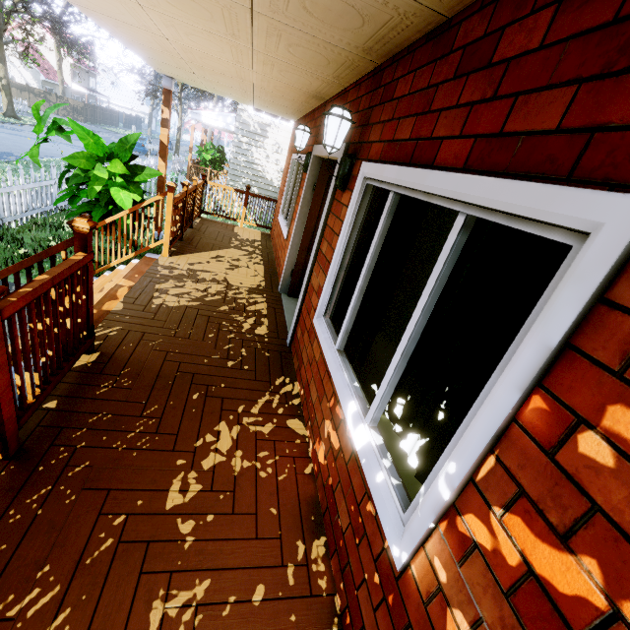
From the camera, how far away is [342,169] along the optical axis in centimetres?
270

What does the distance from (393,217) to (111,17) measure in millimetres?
4055

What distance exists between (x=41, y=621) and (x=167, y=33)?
4.88 metres

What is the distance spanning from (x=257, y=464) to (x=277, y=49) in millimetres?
3526

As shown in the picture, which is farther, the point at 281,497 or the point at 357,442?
the point at 281,497

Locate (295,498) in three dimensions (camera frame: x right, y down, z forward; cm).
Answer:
(-13, 123, 211)

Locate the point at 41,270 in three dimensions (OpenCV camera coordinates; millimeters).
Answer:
(-2082, -341, 2400)

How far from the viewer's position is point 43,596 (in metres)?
1.39

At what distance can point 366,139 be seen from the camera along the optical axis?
2.47m

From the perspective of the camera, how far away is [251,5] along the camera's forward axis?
85.2 inches

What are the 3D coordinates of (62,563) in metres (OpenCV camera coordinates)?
(-1.20, 1.18, 1.50)

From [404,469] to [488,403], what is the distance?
76.2 inches

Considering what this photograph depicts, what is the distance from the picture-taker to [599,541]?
66 cm

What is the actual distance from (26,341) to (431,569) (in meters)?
2.32

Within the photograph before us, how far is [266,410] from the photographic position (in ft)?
9.02

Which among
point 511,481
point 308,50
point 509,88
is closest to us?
point 511,481

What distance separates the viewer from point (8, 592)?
1366 millimetres

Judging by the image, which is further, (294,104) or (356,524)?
(294,104)

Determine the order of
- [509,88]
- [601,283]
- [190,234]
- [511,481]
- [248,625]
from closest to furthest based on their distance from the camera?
[601,283]
[511,481]
[509,88]
[248,625]
[190,234]

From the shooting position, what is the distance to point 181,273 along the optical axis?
4824 mm

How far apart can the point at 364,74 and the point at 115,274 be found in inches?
174

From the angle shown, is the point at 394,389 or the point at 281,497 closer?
the point at 394,389

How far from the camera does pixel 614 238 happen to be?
2.30 ft
